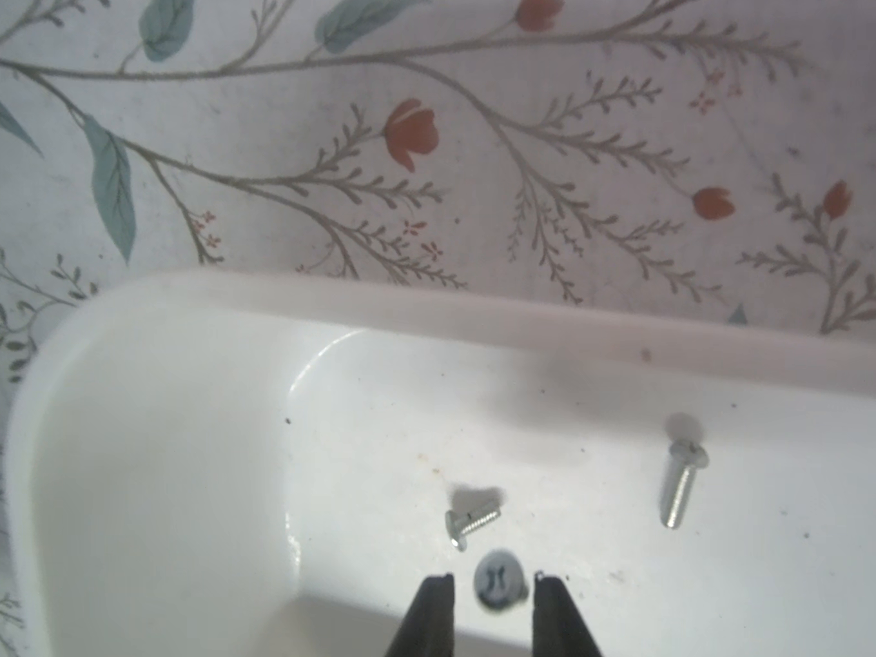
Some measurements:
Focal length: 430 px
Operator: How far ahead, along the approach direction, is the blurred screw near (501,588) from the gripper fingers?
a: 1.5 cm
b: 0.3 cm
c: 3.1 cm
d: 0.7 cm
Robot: c
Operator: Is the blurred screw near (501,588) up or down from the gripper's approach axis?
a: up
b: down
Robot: b
